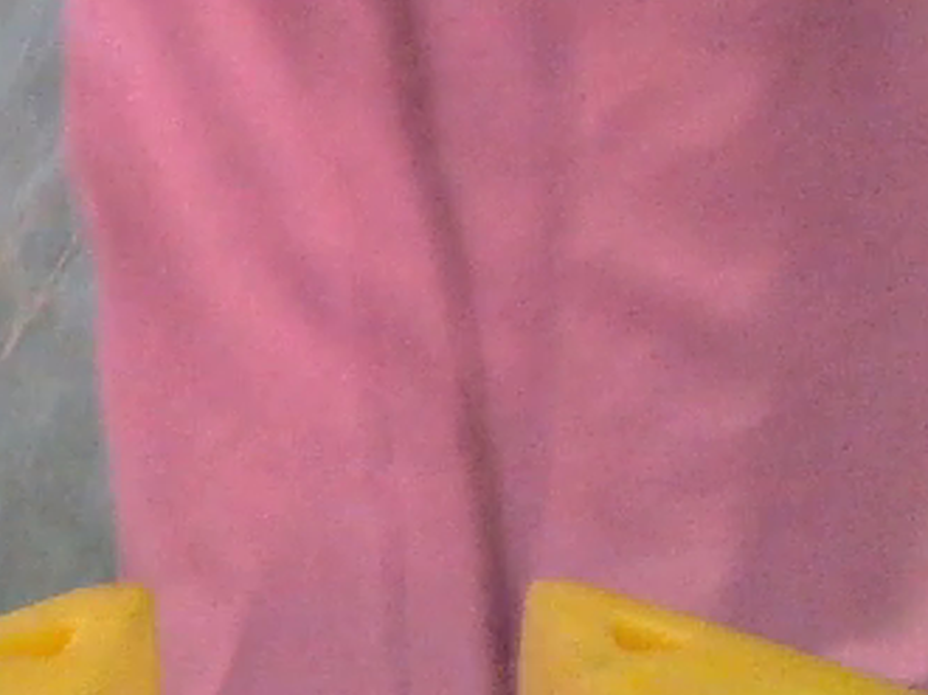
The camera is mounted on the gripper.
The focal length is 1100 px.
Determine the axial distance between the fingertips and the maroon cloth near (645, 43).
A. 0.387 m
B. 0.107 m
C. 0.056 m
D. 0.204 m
B
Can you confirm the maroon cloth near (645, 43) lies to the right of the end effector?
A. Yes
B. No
A
